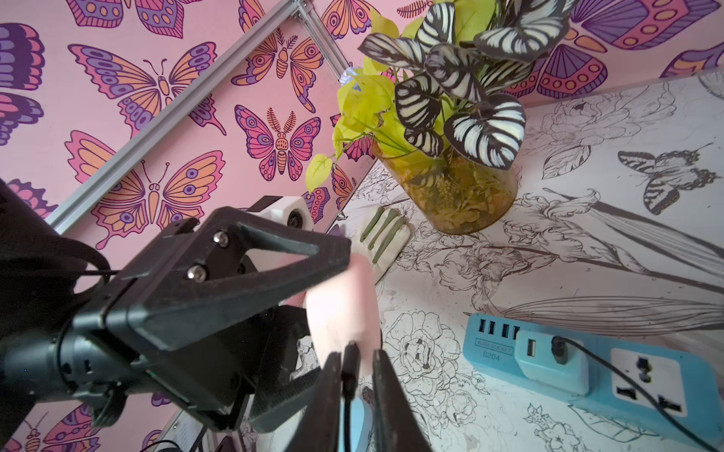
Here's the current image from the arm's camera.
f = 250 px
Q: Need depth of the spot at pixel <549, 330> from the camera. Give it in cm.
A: About 22.8 cm.
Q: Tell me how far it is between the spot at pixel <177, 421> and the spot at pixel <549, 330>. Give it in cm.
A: About 72.9 cm.
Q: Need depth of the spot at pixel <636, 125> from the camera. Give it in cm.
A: About 32.1 cm.
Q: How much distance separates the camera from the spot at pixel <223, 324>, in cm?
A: About 9.9 cm.
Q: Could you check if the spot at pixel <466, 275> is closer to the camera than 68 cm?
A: Yep.
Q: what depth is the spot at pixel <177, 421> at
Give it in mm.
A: About 559 mm.
